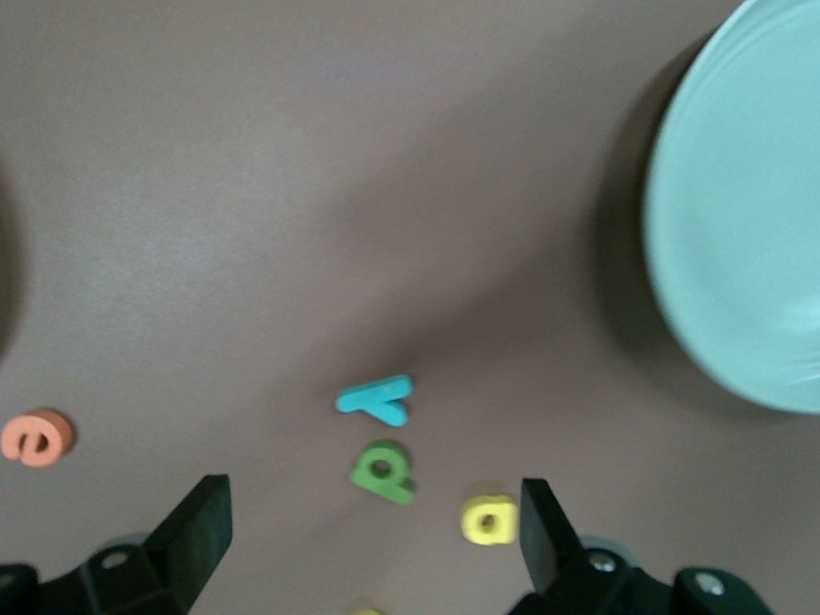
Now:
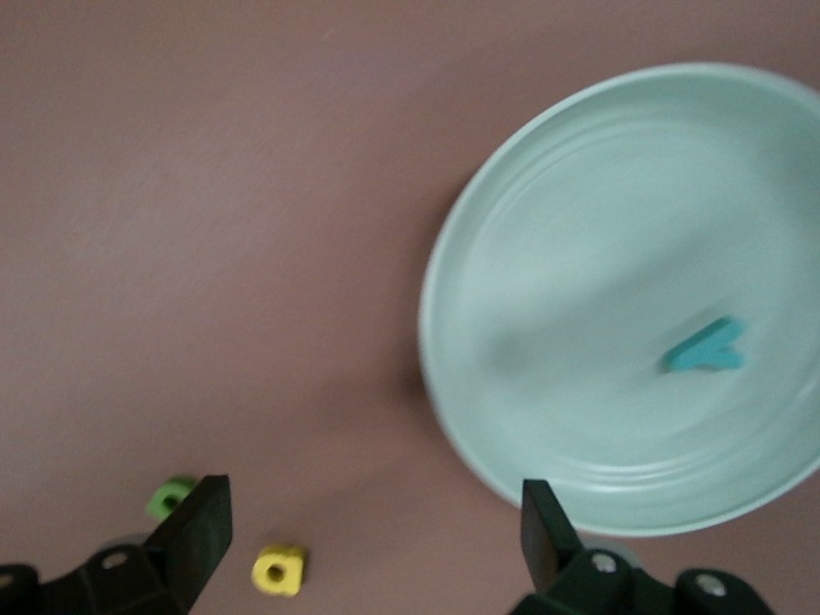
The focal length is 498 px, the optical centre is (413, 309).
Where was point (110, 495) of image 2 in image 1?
[309, 474]
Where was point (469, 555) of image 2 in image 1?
[673, 469]
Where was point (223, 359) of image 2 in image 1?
[420, 307]
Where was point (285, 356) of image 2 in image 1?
[482, 294]
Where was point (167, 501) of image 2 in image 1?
[371, 469]
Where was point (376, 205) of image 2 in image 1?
[563, 124]
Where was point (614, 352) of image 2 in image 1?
[801, 237]
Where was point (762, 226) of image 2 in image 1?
out of view
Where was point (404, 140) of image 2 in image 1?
[586, 54]
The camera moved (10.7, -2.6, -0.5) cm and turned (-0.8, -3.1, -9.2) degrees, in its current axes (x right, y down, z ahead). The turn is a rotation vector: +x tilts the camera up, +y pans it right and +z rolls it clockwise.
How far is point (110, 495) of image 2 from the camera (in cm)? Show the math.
Match in image 1: (309, 474)
Lens distortion: small
Without the rotation = (309, 474) rotated by (0.8, 3.1, 9.2) degrees = (313, 448)
Disparity in x = 313 - 110 = 203 px
Pixels from centre = 313 - 413 = -100 px
Depth = (focal length × move right - pixels from centre × move ahead) / disparity = (498 × 10.7 - (-100) × (-0.5)) / 203 = (5328.6 - 50) / 203 = 5278.6 / 203 = 26.0 cm
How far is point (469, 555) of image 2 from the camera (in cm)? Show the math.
Match in image 1: (673, 469)
Lens distortion: small
Without the rotation = (673, 469) rotated by (0.8, 3.1, 9.2) degrees = (677, 508)
Disparity in x = 677 - 469 = 208 px
Pixels from centre = 677 - 413 = 264 px
Depth = (focal length × move right - pixels from centre × move ahead) / disparity = (498 × 10.7 - 264 × (-0.5)) / 208 = (5328.6 - (-132)) / 208 = 5460.6 / 208 = 26.3 cm
